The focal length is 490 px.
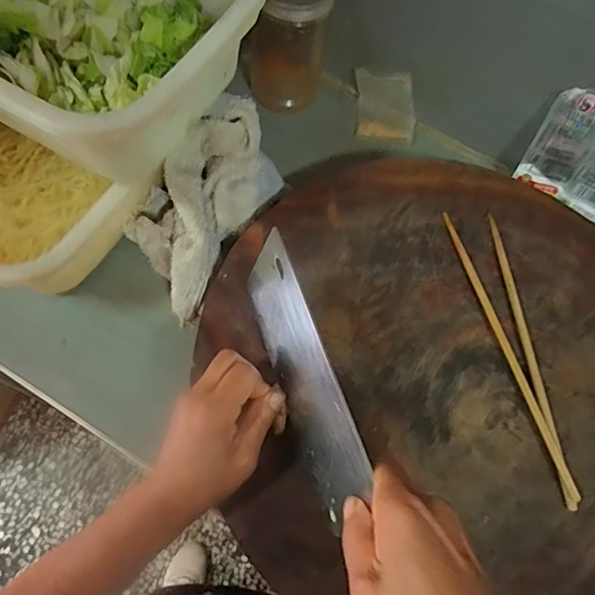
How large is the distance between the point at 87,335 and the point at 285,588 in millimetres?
279

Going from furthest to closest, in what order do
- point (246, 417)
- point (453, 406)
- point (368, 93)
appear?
point (368, 93) → point (453, 406) → point (246, 417)

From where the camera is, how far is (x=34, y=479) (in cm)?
109.4

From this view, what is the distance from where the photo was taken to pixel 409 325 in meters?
0.452

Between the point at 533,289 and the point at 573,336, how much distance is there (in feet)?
0.180

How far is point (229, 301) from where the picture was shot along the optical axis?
1.441 ft

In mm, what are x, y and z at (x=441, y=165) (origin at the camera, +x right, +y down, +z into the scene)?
(151, -140, 516)

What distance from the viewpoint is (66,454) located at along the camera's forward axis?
3.691 feet

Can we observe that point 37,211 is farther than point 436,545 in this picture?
Yes

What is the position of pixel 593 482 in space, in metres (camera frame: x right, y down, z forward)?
(0.244, 0.153, 0.410)

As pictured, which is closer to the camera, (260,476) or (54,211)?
(260,476)

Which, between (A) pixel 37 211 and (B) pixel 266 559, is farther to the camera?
(A) pixel 37 211

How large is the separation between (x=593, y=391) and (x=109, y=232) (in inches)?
17.91

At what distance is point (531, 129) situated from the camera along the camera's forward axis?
507mm

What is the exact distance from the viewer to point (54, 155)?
0.461 m

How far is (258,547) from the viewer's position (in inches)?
14.57

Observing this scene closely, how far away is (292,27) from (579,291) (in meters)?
0.379

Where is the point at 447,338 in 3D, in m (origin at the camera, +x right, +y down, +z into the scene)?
(0.138, 0.037, 0.452)

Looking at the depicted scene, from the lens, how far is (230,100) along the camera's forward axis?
1.507 ft

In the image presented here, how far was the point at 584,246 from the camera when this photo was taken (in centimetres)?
48.9

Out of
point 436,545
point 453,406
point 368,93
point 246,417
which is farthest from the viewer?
point 368,93

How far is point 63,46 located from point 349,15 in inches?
11.84

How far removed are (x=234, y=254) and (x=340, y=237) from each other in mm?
106
